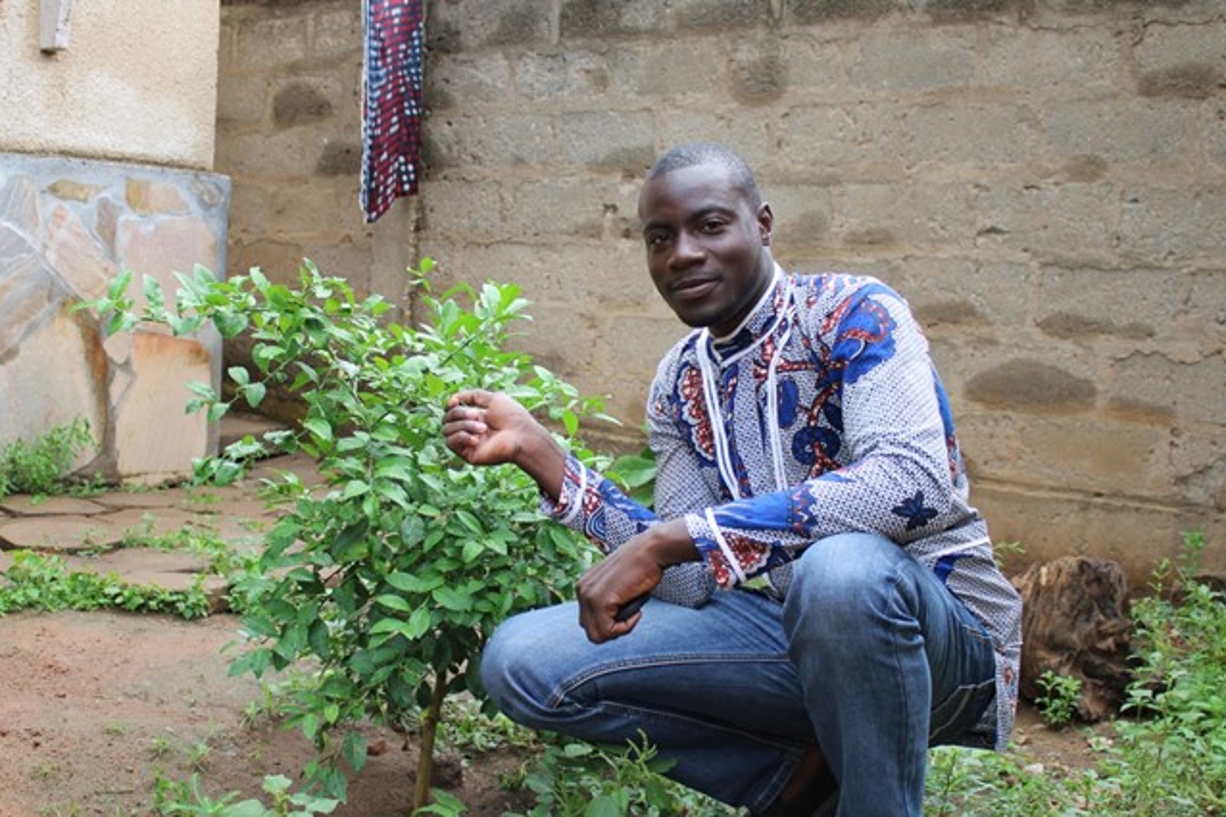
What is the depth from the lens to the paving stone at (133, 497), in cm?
525.0
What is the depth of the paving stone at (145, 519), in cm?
485.2
